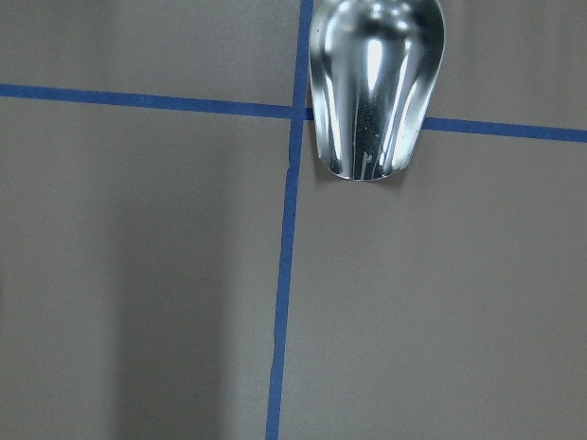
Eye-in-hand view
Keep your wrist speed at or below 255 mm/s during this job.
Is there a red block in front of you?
No, there is no red block in view.
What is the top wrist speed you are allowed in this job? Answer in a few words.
255 mm/s
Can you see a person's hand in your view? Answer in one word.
No
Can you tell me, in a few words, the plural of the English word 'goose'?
The plural is 'geese'
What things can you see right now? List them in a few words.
A shiny metal scoop, blue lines, a grey surface
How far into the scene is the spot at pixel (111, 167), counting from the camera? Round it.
approx. 0.35 m
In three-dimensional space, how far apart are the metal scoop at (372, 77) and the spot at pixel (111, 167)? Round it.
approx. 0.21 m
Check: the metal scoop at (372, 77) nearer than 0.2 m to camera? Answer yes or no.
no
